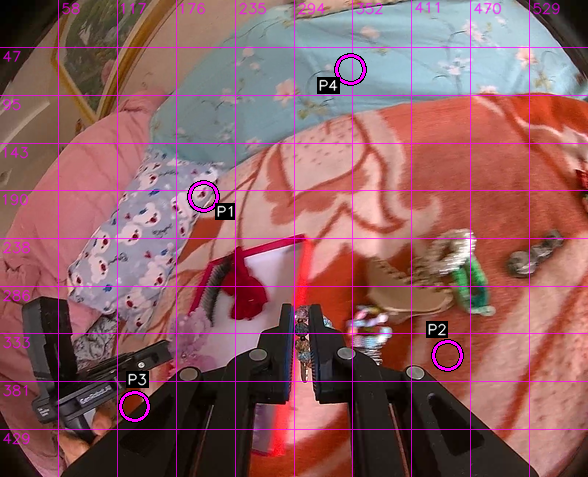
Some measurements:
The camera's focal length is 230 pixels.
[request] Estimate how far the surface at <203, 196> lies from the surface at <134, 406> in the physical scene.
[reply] around 59.4 cm
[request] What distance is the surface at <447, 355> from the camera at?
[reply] around 15.3 cm
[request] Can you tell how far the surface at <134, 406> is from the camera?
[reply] around 31.0 cm
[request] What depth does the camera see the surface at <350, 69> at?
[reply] around 33.3 cm
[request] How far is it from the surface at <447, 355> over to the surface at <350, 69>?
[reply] around 48.8 cm
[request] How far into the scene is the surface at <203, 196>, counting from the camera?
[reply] around 62.0 cm
